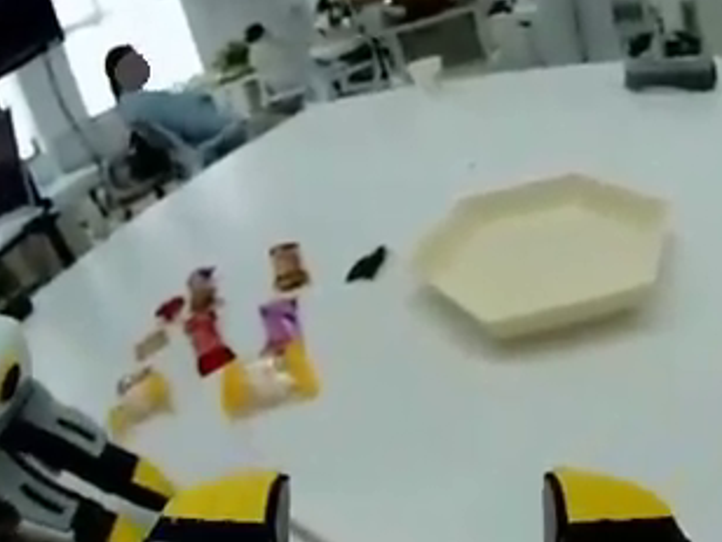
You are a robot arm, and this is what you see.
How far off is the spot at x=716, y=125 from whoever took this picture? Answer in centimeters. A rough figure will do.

Looks like 51 cm.

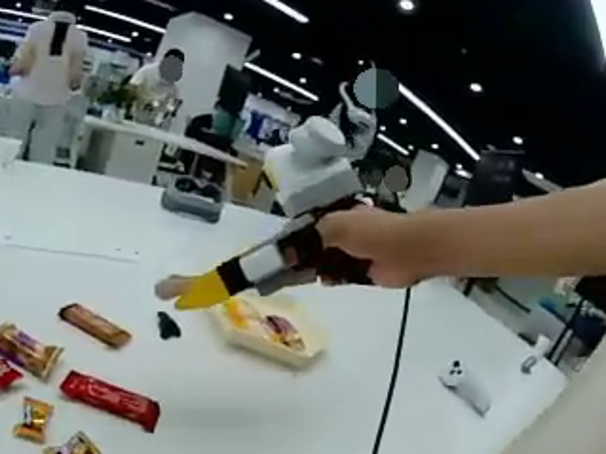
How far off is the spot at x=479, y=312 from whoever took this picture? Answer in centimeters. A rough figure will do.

Looks like 168 cm.

